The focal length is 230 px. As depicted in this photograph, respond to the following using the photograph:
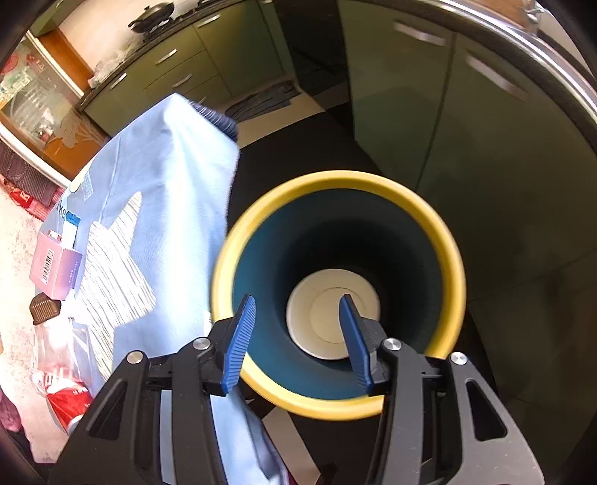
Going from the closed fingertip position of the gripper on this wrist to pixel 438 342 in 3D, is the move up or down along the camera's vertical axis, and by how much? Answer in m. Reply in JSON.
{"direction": "down", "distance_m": 0.045}

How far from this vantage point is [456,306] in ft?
0.502

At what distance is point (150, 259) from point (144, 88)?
1.485 meters

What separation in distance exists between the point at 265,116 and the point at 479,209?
1295 millimetres

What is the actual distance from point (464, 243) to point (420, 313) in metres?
0.471

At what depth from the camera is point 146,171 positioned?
0.238 meters

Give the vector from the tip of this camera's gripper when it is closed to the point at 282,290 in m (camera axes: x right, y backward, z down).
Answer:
(-0.020, -0.181, 0.026)

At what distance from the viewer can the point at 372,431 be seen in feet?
1.950

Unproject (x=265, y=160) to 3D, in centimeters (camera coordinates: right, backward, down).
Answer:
(-15.5, -111.5, -42.9)

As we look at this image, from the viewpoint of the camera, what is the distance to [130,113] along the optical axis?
1.032 meters

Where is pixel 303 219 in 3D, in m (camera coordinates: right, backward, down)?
(0.008, -0.263, -0.029)

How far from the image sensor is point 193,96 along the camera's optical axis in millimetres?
1175

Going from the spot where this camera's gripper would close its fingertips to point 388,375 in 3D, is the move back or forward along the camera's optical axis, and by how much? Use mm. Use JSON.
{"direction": "back", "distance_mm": 66}

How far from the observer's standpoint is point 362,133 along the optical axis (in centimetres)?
83.0

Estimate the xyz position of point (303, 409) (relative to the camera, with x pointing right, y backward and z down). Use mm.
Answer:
(6, -153, 136)

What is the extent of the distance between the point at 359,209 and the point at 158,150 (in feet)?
0.856

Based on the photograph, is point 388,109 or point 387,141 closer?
point 388,109

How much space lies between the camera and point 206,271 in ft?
0.715

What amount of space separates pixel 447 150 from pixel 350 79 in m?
0.456

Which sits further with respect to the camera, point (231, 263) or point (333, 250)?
point (333, 250)

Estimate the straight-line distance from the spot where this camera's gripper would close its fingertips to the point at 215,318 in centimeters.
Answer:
10.6

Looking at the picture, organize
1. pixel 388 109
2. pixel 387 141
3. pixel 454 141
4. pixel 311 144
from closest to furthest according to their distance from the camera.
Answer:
pixel 454 141, pixel 388 109, pixel 387 141, pixel 311 144

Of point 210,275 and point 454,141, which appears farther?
point 454,141

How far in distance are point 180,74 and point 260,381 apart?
1592 mm

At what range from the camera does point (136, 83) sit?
87.9cm

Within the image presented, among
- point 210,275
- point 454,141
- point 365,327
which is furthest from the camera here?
point 454,141

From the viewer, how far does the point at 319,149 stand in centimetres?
105.0
